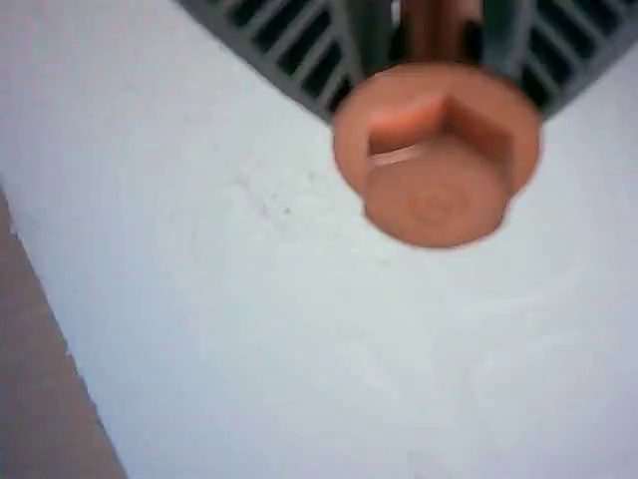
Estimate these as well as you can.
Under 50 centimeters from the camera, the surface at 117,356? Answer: yes
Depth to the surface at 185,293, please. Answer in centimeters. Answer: The surface at 185,293 sits about 26.0 centimeters away.
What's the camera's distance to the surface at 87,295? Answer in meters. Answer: It's about 0.245 meters away.
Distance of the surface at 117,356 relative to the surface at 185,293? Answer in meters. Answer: approx 0.048 meters
